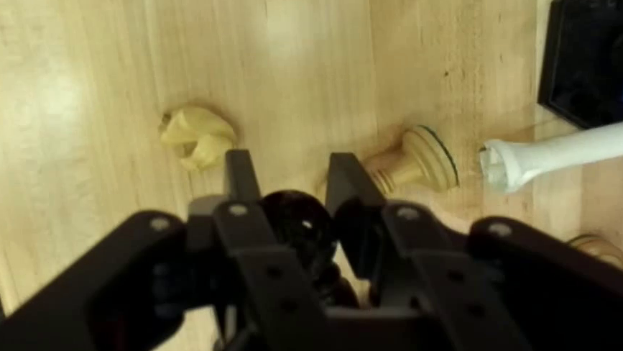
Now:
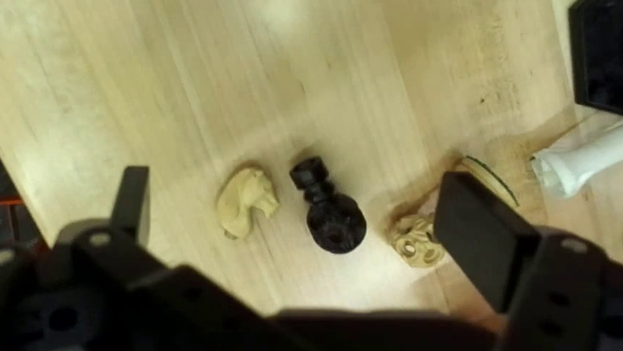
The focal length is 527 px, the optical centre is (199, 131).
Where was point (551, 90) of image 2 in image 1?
[516, 83]
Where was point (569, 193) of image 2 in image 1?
[511, 186]
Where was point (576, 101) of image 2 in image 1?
[539, 100]
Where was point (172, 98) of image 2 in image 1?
out of view
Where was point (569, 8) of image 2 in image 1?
[552, 1]
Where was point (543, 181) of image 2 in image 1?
[487, 175]
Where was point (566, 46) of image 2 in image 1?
[541, 40]
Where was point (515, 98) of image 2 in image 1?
[479, 81]
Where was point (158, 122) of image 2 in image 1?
[105, 3]
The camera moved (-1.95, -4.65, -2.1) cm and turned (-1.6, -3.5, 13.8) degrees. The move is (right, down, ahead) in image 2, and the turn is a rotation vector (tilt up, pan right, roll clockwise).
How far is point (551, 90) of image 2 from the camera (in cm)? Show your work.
In image 1: (516, 83)
Lens distortion: small
Corrected for the turn = (516, 83) rotated by (1.6, 3.5, -13.8) degrees = (539, -16)
Shift in y = -16 − 90 = -106 px
Pixels from centre = -16 − 131 = -147 px
Depth = (focal length × move down − pixels from centre × move ahead) / shift = (527 × (-4.65) − (-147) × (-2.1)) / (-106) = (-2450.55 − 308.7) / (-106) = -2759.25 / (-106) = 26.0 cm
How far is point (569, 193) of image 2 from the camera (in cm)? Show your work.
In image 1: (511, 186)
Lens distortion: small
Corrected for the turn = (511, 186) rotated by (1.6, 3.5, -13.8) degrees = (558, 90)
Shift in y = 90 − 193 = -103 px
Pixels from centre = 90 − 131 = -41 px
Depth = (focal length × move down − pixels from centre × move ahead) / shift = (527 × (-4.65) − (-41) × (-2.1)) / (-103) = (-2450.55 − 86.1) / (-103) = -2536.65 / (-103) = 24.6 cm
